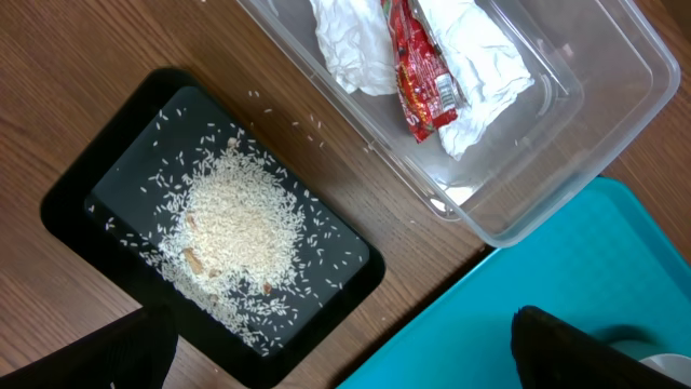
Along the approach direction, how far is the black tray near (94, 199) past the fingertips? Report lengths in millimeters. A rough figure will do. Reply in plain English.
For the fingertips to be even with the black tray near (94, 199), the arm must advance 233 mm.
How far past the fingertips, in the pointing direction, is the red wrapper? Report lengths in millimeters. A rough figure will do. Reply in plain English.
Along the gripper's pointing direction, the red wrapper lies ahead of the fingertips by 256 mm.
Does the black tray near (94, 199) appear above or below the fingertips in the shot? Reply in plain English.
In the shot, the black tray near (94, 199) is above the fingertips.
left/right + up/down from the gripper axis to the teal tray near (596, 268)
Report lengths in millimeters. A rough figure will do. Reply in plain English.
The sideways and vertical offset from the gripper's axis to the teal tray near (596, 268) is 275 mm right and 168 mm down.
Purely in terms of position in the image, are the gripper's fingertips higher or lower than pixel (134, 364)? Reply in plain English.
In the image, the gripper's fingertips appear higher than pixel (134, 364).
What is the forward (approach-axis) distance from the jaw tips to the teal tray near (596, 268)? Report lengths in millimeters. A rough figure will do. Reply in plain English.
Ignoring sideways offset, the teal tray near (596, 268) is ahead of the fingertips along the gripper's pointing direction by 239 mm.
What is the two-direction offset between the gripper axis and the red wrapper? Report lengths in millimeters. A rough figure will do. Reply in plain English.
The lateral and vertical move bringing the gripper in line with the red wrapper is 74 mm right and 16 mm up.
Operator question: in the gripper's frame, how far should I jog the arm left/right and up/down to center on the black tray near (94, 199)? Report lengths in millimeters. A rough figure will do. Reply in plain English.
Aligning the claw with the black tray near (94, 199) in the gripper's frame takes 247 mm left and 81 mm down.
